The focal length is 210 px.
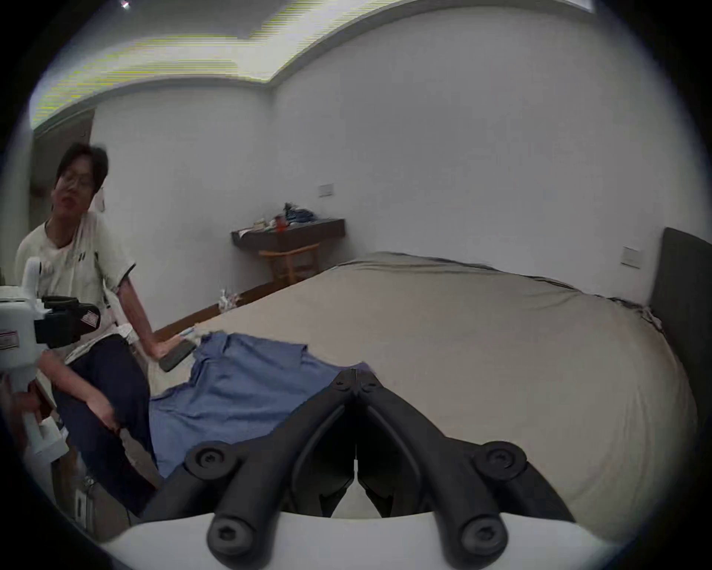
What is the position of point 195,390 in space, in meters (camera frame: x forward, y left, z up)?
(0.395, 0.409, -0.269)

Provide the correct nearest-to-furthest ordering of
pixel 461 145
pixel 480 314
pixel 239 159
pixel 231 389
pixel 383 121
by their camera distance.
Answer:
1. pixel 231 389
2. pixel 480 314
3. pixel 461 145
4. pixel 383 121
5. pixel 239 159

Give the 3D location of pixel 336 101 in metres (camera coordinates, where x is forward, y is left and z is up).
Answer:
(1.250, 0.153, 1.457)

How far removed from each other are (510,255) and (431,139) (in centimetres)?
80.2

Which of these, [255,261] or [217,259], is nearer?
[217,259]

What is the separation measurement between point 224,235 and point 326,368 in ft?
6.14

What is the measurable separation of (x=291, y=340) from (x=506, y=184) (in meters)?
1.23

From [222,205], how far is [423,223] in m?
1.79

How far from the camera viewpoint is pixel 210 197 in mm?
1568

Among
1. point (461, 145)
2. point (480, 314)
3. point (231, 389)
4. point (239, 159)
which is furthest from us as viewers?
point (239, 159)

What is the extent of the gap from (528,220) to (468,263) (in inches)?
17.37

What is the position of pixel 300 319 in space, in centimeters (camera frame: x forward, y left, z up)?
(72.5, 19.7, -12.0)

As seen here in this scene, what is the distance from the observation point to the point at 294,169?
179.2 centimetres

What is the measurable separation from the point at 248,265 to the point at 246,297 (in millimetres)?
330

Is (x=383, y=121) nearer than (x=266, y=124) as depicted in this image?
Yes

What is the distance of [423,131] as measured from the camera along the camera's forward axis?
3.308ft

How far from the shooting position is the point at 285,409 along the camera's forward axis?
37.1cm

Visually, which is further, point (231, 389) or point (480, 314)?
point (480, 314)

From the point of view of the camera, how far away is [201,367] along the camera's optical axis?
0.46 m

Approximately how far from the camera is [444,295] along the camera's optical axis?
0.81 meters

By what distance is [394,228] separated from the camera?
1.39m

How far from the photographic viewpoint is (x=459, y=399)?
1.204 ft

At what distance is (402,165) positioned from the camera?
1.18 m
